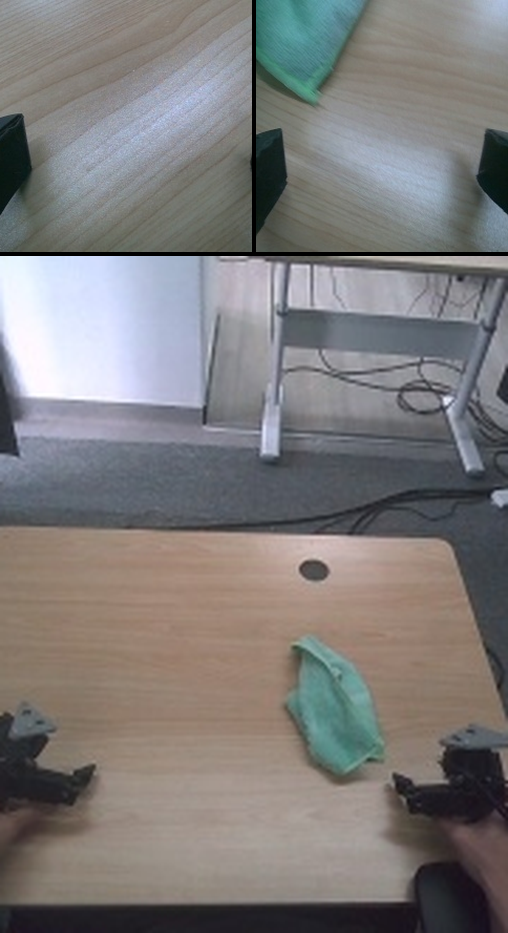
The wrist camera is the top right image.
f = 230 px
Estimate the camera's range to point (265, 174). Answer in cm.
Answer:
6.9
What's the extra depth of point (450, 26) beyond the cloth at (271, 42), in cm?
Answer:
3.3
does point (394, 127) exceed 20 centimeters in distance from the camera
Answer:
no
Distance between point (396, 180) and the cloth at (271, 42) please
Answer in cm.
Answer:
9.5
